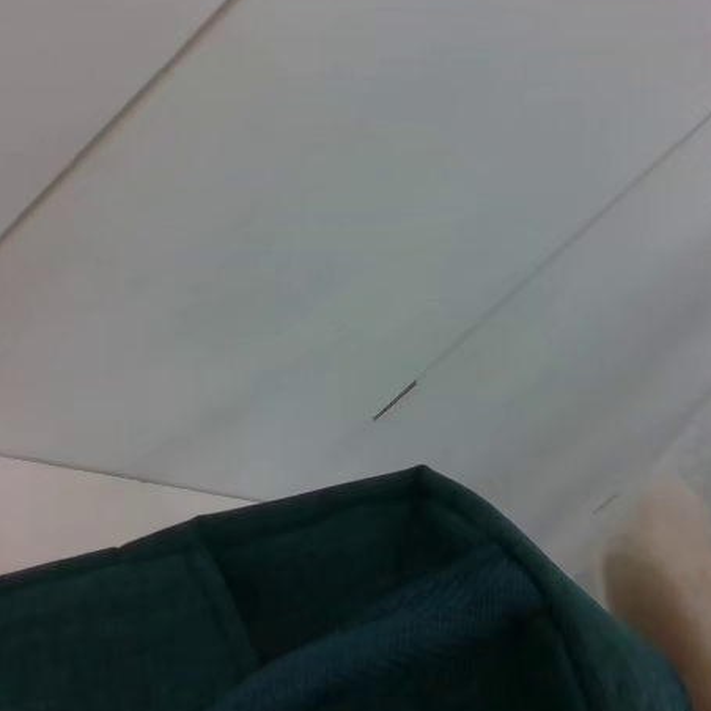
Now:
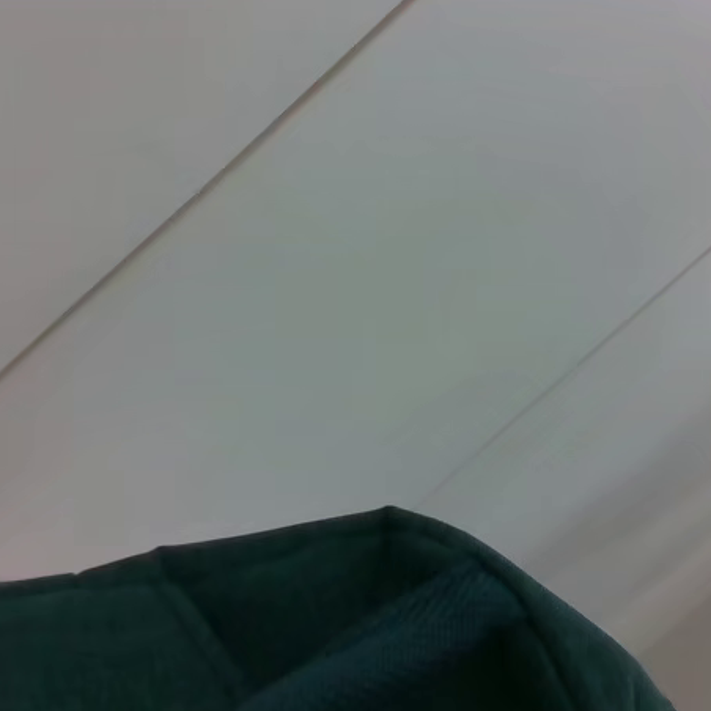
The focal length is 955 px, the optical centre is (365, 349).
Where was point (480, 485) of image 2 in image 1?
[488, 352]
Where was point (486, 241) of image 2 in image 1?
[481, 102]
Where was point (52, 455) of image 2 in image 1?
[48, 332]
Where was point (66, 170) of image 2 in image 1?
[27, 41]
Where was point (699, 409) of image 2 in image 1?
out of view
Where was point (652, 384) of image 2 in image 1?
[664, 245]
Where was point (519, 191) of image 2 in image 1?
[514, 46]
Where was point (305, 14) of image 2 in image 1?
out of view
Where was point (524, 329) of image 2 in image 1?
[526, 193]
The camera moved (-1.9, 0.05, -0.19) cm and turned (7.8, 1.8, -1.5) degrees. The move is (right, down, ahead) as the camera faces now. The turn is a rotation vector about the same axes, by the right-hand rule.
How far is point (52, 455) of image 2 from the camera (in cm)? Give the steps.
Match in image 1: (48, 332)
Lens distortion: small
Without the rotation = (48, 332) rotated by (-7.8, -1.8, 1.5) degrees = (11, 454)
Disparity in x = 11 − 52 = -41 px
Pixels from centre = 11 − 365 = -354 px
Depth = (focal length × move right − pixels from centre × move ahead) / disparity = (955 × (-1.9) − (-354) × (-0.19)) / (-41) = (-1814.5 − 67.26) / (-41) = -1881.76 / (-41) = 45.9 cm
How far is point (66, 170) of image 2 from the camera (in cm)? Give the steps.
Match in image 1: (27, 41)
Lens distortion: small
Without the rotation = (27, 41) rotated by (-7.8, -1.8, 1.5) degrees = (11, 168)
Disparity in x = 11 − 66 = -55 px
Pixels from centre = 11 − 365 = -354 px
Depth = (focal length × move right − pixels from centre × move ahead) / disparity = (955 × (-1.9) − (-354) × (-0.19)) / (-55) = (-1814.5 − 67.26) / (-55) = -1881.76 / (-55) = 34.2 cm
